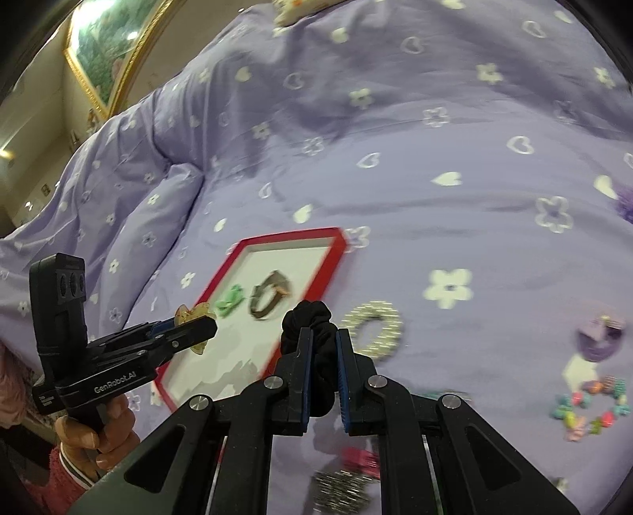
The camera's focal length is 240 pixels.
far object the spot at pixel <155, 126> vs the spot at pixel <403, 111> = the spot at pixel <155, 126>
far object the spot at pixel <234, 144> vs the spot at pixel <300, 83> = the spot at pixel <234, 144>
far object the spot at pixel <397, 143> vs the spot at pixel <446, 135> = the spot at pixel <397, 143>
